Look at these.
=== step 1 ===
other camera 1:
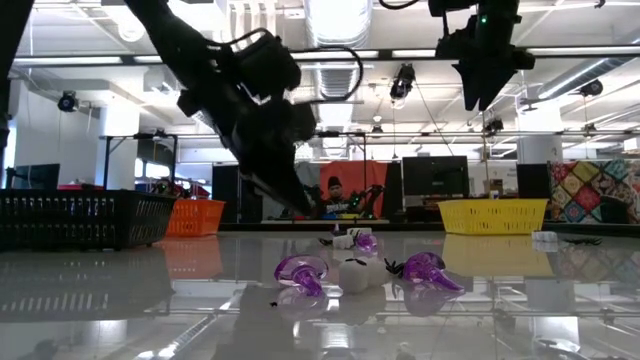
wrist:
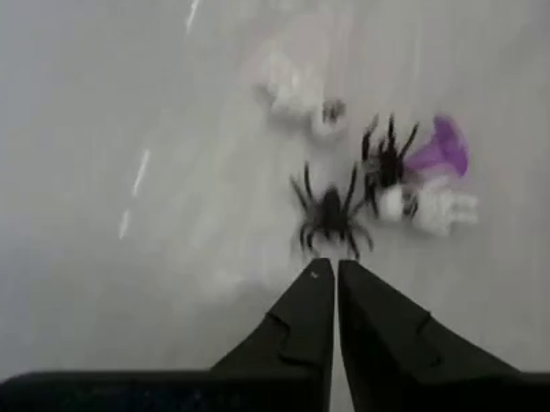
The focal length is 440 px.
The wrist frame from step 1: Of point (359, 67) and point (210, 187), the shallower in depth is point (210, 187).
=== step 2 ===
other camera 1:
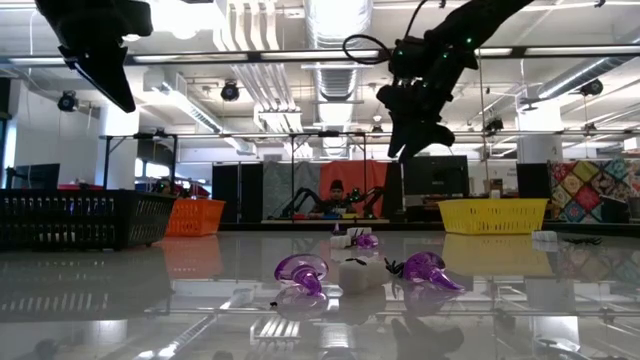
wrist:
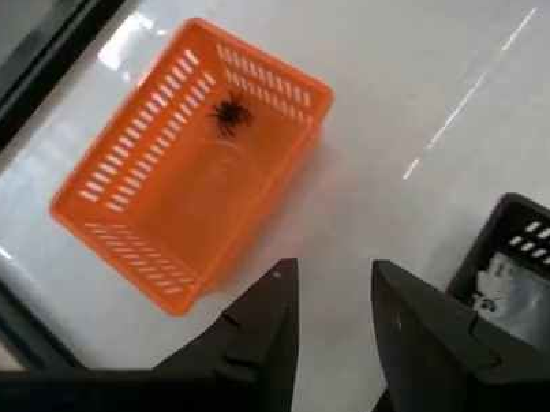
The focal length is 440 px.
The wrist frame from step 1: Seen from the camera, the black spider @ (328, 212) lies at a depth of 14.5cm.
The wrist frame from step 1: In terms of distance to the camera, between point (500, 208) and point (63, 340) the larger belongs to point (500, 208).
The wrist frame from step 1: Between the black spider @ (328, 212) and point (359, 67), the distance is 6.0cm.
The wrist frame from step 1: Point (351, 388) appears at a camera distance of 9.0cm.
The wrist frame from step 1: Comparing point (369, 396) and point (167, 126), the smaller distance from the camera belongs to point (369, 396).
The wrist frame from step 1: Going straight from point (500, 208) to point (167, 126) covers 12.5cm.
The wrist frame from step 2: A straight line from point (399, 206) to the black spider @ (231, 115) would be 13.3cm long.
